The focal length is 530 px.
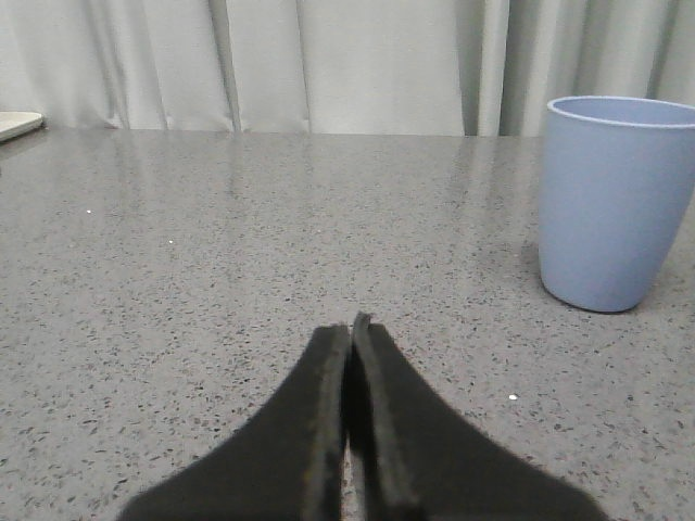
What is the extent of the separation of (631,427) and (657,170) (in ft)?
0.373

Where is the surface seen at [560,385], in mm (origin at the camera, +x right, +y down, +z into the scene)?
(94, 66, 237)

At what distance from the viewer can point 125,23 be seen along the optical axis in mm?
634

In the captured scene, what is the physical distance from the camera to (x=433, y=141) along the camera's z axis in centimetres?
64.0

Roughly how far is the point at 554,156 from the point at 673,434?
0.450ft

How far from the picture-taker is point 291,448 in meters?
0.069

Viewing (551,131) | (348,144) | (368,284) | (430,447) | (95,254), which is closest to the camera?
(430,447)

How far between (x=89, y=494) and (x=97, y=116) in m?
0.596

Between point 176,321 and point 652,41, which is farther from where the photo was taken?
point 652,41

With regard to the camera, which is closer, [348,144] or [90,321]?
[90,321]

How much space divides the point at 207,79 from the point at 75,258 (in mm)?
364

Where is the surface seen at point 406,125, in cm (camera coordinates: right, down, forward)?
(7.3, -14.0, 67.0)

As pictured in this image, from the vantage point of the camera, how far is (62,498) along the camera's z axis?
0.595 ft

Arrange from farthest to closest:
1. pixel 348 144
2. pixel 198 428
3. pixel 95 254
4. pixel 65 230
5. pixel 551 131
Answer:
pixel 348 144 → pixel 65 230 → pixel 95 254 → pixel 551 131 → pixel 198 428

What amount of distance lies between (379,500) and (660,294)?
30.3 centimetres

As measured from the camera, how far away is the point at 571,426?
0.214m

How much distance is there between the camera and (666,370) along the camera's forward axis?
0.810ft

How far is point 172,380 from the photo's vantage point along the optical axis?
238mm

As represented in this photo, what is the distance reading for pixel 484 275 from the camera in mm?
331

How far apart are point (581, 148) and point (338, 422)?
219 mm

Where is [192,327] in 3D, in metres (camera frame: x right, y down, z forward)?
(-0.080, 0.047, 0.276)

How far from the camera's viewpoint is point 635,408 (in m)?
0.224

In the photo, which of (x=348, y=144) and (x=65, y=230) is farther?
(x=348, y=144)
